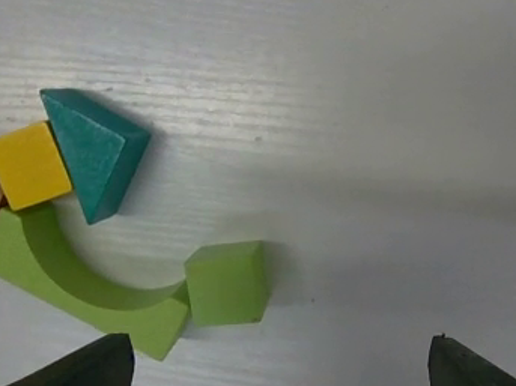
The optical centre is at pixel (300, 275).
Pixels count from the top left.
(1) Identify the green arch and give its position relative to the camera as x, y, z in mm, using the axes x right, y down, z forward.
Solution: (-96, -8, 208)
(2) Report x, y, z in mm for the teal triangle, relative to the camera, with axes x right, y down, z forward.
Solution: (-66, -43, 194)
